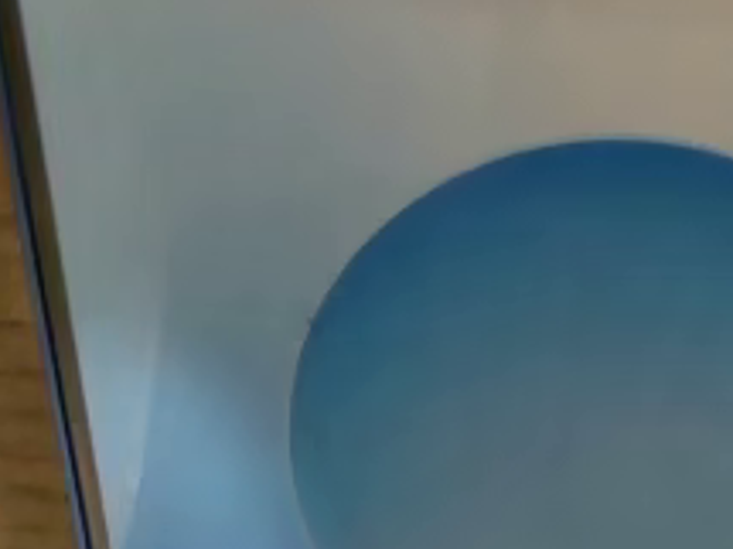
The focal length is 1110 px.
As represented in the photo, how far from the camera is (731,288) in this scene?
66mm

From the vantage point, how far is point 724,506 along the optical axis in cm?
7.0

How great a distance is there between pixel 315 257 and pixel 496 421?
1.5 centimetres

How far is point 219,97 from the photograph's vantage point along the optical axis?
0.230 feet

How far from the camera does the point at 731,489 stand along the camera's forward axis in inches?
2.74

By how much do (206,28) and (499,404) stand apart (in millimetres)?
28

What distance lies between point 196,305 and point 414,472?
18 mm

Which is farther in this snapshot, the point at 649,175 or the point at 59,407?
the point at 59,407

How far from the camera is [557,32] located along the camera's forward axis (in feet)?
0.21

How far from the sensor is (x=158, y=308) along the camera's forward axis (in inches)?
2.98

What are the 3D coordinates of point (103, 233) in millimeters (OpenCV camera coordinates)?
(-16, -2, 75)

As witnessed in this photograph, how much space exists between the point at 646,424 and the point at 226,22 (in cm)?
3.5

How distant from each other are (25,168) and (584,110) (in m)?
0.04

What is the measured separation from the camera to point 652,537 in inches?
2.83

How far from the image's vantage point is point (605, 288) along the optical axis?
0.07 metres

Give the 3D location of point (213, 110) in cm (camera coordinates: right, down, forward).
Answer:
(-0.8, -0.9, 7.1)

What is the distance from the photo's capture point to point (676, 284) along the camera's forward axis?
0.07 m

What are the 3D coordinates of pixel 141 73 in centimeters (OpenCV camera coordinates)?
(-1.2, -1.1, 7.1)

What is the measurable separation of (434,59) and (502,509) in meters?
0.03
